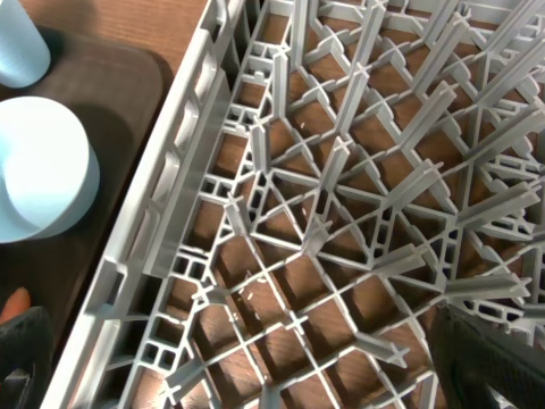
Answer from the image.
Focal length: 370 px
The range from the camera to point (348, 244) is 28.8 cm.
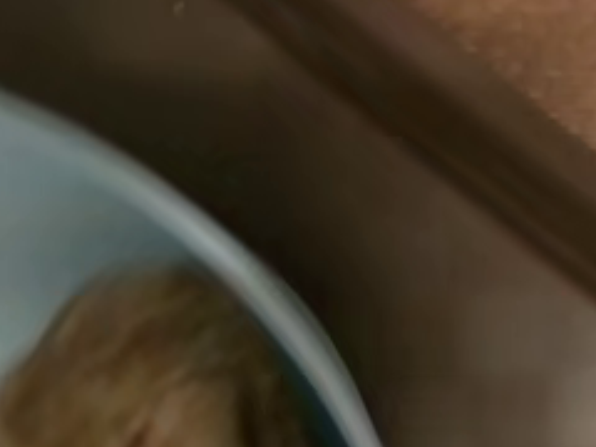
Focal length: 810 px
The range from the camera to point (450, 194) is 11.2 cm.
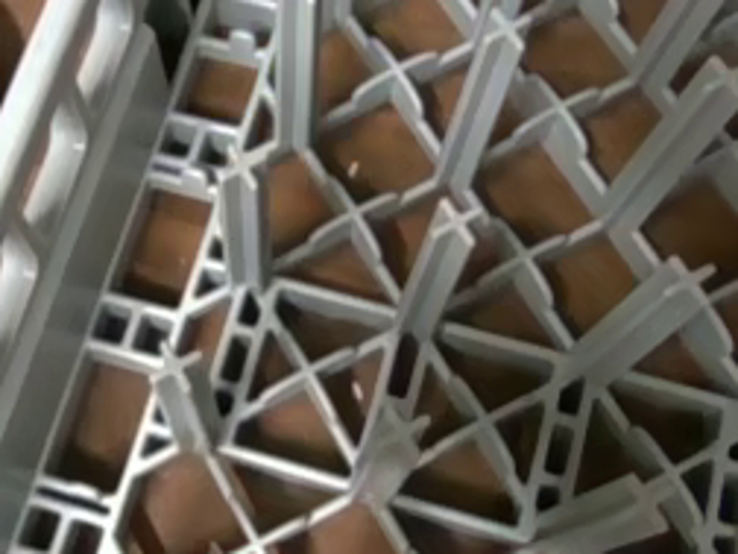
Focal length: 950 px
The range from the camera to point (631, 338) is 26.4 cm.
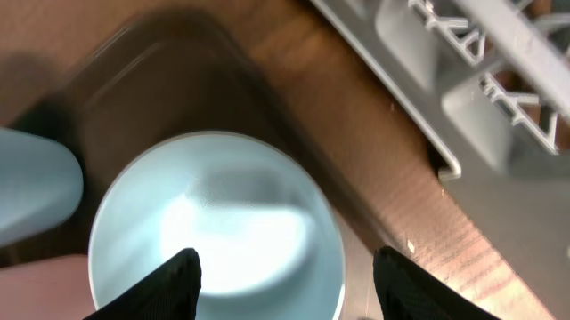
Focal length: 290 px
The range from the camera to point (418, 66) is 11.2 cm.
